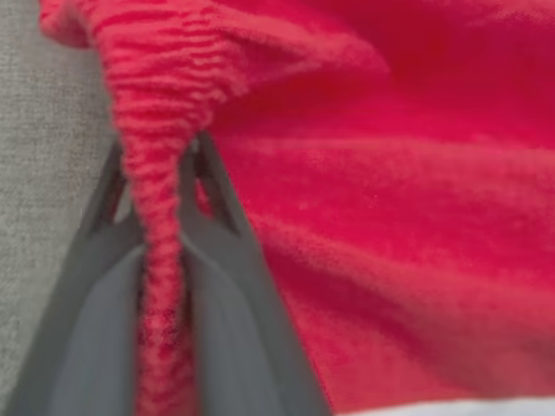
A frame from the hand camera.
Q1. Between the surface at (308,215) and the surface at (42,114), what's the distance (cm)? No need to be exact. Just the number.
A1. 8

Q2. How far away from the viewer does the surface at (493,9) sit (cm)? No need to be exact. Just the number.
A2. 16

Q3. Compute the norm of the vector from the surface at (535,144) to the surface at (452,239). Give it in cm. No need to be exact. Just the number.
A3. 5

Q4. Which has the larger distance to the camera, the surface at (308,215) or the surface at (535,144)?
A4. surface at (535,144)

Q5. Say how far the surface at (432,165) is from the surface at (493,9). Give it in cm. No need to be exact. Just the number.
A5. 4

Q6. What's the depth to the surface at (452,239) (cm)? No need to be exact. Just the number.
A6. 16

